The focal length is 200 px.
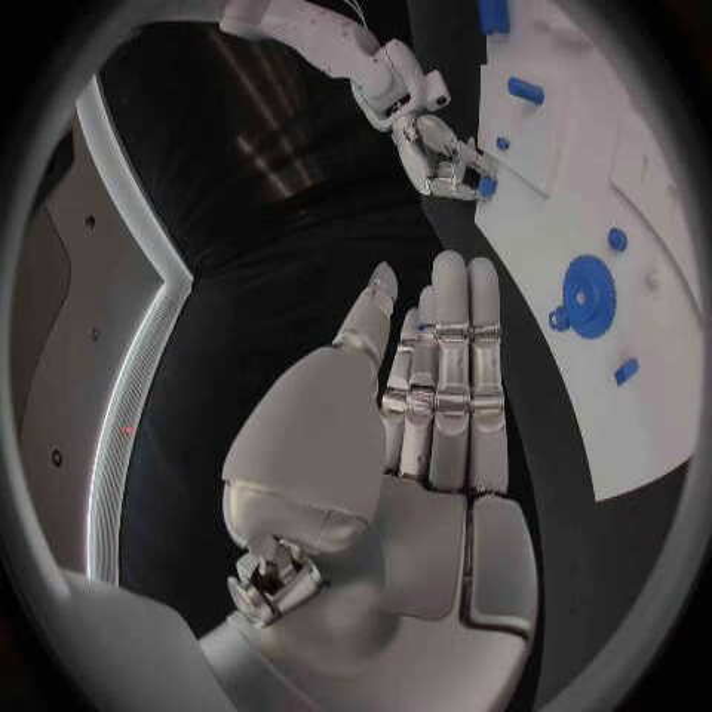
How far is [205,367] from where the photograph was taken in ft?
2.814

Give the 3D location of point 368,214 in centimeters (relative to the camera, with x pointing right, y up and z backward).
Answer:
(5.7, 71.0, -114.1)

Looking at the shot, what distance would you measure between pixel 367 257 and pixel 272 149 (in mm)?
842

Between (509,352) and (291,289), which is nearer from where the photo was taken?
(509,352)

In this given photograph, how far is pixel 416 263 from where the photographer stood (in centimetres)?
85.8

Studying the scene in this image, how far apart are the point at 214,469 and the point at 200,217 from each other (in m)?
1.347

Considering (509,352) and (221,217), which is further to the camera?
(221,217)

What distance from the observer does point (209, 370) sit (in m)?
0.841

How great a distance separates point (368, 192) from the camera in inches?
44.55

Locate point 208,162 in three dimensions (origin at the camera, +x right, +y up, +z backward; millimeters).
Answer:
(-944, 976, -825)

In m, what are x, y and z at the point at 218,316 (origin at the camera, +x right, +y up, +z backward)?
(-0.828, 0.192, -1.018)

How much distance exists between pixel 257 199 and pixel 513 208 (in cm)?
145.3

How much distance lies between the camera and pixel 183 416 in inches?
29.15

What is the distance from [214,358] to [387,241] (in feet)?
3.305

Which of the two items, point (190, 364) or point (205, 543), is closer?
point (205, 543)

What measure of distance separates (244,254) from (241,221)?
19.8 centimetres

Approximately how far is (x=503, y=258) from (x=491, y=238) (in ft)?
0.128

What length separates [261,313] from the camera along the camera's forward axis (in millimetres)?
940

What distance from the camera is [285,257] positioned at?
44.22 inches

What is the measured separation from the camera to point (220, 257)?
1285 mm

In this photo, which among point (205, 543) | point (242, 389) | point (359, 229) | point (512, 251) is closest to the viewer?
point (512, 251)

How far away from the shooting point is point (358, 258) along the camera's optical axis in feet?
3.141

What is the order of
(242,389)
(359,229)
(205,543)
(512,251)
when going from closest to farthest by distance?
(512,251), (205,543), (242,389), (359,229)
